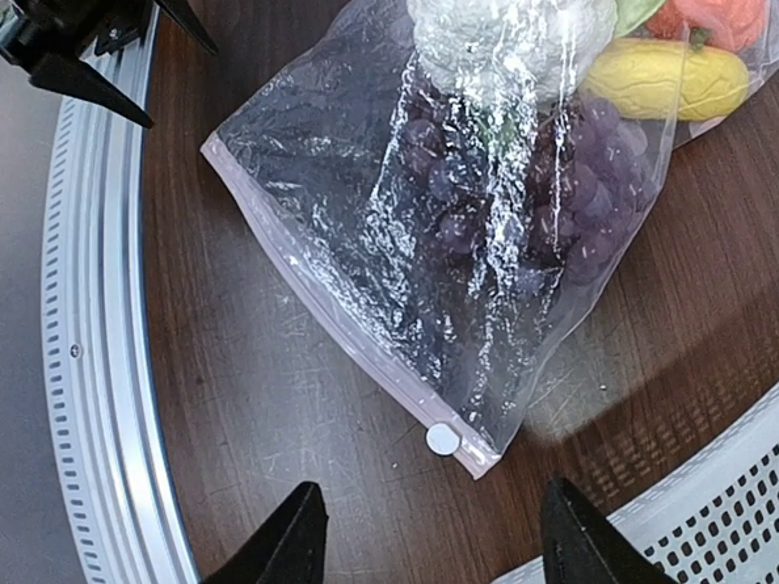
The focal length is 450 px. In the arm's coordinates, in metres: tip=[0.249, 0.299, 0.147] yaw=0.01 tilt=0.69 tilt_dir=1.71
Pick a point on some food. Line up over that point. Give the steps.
Food: at (510, 5)
Going straight down, the gripper lands at: (458, 445)
Error right in the image ≈ 0.034 m
Error up in the image ≈ 0.186 m
Image right, in the arm's axes = (cos(yaw), sin(yaw)) = (cos(0.01), sin(0.01)) = (1.000, 0.010)
Image up, in the arm's axes = (-sin(yaw), cos(yaw)) = (-0.010, 1.000)
Move = error right · image right + error up · image up = 0.034 · (1.000, 0.010) + 0.186 · (-0.010, 1.000) = (0.032, 0.186) m
Target = tip + move = (0.249, 0.299) + (0.032, 0.186) = (0.281, 0.485) m
Length of the move = √(0.032² + 0.186²) = 0.189 m
Already lined up (within 0.02 m)? 0.189 ≥ 0.02, so no
